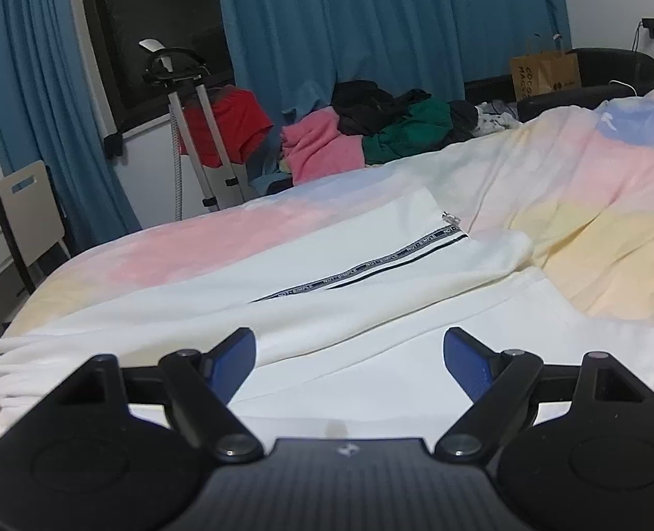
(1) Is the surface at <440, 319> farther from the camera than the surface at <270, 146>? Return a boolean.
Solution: False
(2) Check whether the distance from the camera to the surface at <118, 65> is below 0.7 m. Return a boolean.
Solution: False
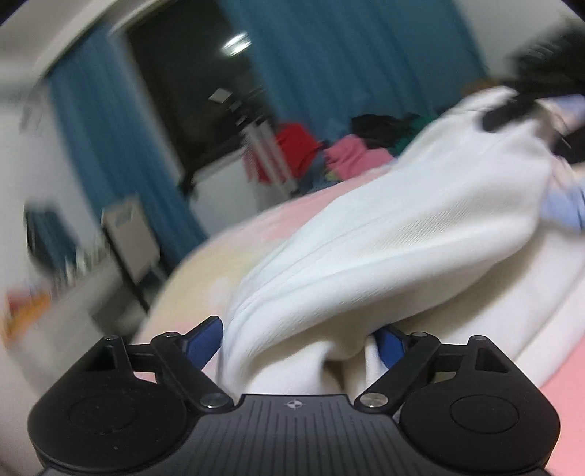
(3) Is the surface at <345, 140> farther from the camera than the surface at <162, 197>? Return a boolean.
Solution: False
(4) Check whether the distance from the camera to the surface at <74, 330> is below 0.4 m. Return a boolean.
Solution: False
